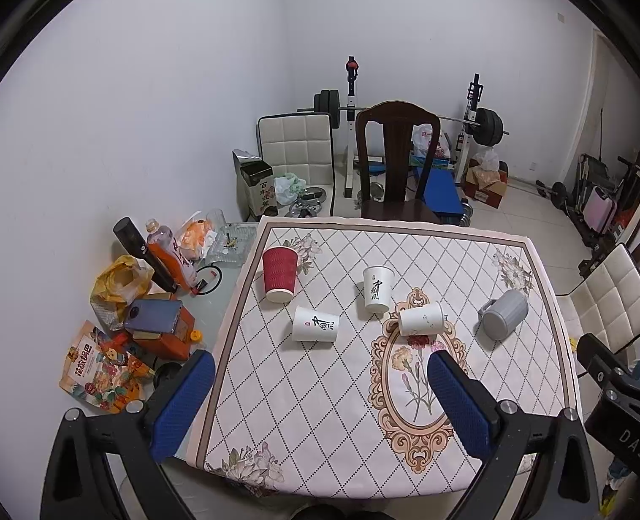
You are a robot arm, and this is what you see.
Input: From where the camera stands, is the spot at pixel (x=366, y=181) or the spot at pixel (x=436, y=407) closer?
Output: the spot at pixel (x=436, y=407)
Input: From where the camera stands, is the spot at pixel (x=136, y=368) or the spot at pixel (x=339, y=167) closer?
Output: the spot at pixel (x=136, y=368)
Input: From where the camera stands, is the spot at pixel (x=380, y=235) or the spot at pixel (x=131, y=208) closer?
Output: the spot at pixel (x=131, y=208)
